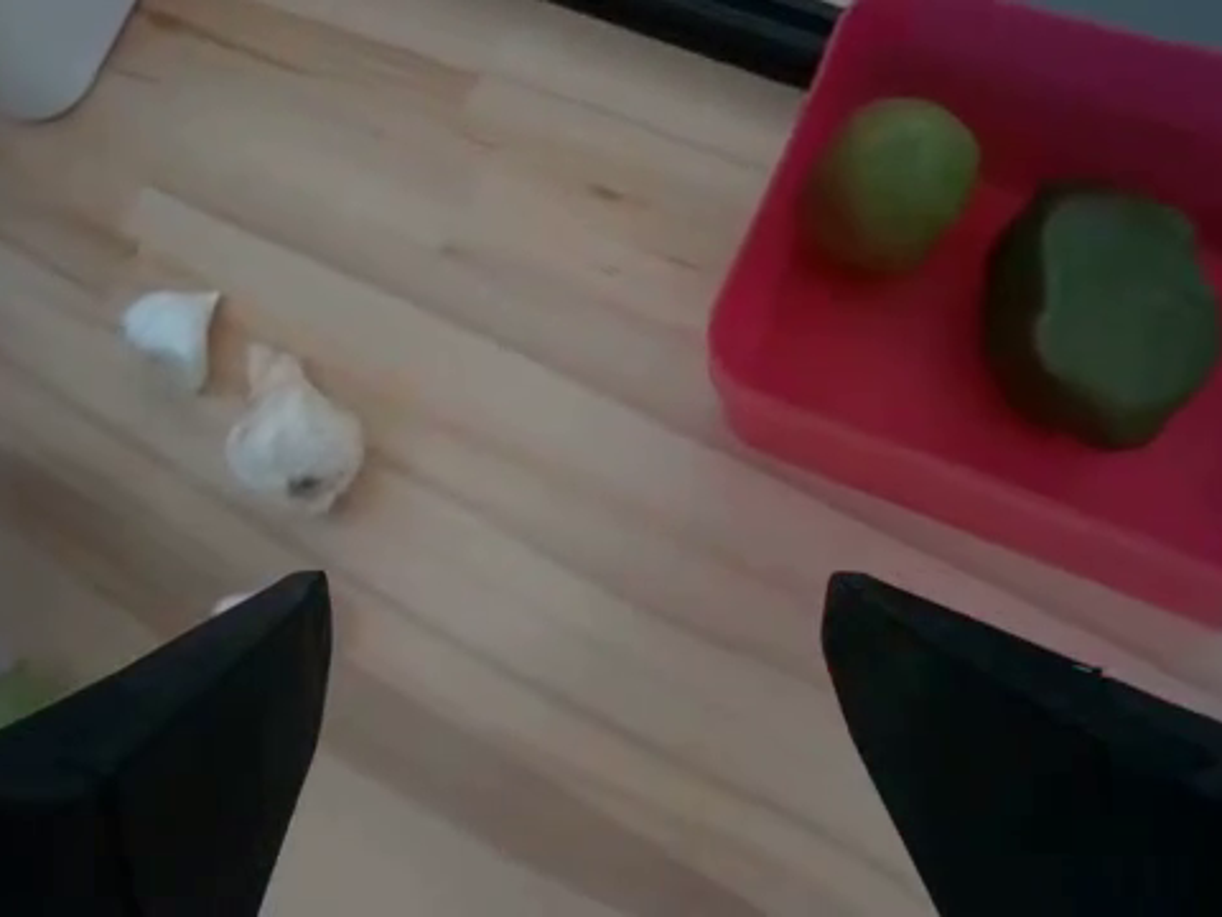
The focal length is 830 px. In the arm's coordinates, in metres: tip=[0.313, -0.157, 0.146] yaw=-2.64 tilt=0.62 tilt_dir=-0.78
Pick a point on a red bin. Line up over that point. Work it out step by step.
Red bin: pixel (910, 406)
Spot straight below the gripper: (643, 638)
Offset right in the picture: about 0.085 m
Offset up in the picture: about 0.071 m
Picture right, in the arm's axes = (cos(yaw), sin(yaw)) = (cos(-2.64), sin(-2.64)) = (-0.877, -0.481)
Picture up, in the arm's axes = (-sin(yaw), cos(yaw)) = (0.481, -0.877)
Move = offset right * picture right + offset up * picture up = 0.085 * (-0.877, -0.481) + 0.071 * (0.481, -0.877) = (-0.040, -0.103) m
Target = tip + move = (0.313, -0.157) + (-0.040, -0.103) = (0.273, -0.260) m
Distance to move = sqrt((-0.040)^2 + (-0.103)^2) = 0.110 m
Lined up to begin with (within 0.02 m)? 0.110 >= 0.02, so no
